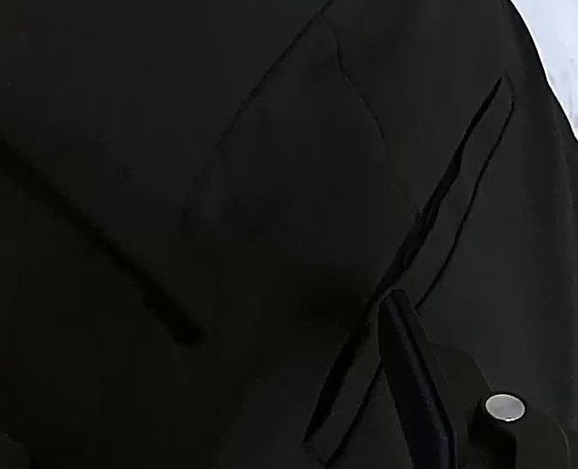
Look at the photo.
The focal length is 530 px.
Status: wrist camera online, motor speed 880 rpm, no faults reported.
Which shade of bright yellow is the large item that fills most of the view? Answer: It is black, not yellow.
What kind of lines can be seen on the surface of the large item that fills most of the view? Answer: Its surface shows thin lines resembling seams or creases, including two that outline a long slanted strip.
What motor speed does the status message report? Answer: The reported motor speed is 880 rpm.
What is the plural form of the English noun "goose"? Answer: The plural form of "goose" is "geese".
The spot at (242, 151) is how far from the camera? Answer: 0.129 metres
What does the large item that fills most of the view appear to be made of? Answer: Fabric
